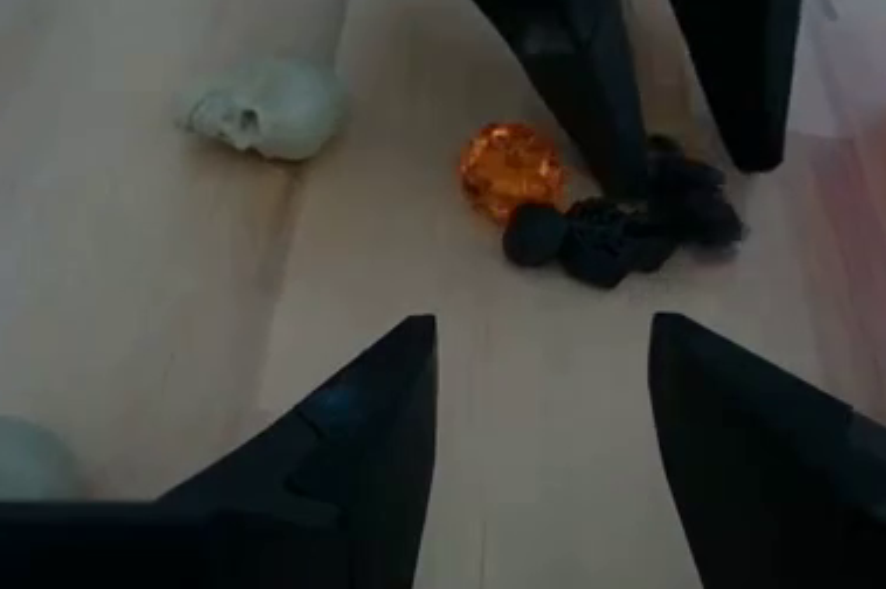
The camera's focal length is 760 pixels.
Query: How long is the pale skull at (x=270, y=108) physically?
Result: 27 mm
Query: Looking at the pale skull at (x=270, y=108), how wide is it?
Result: 19 mm
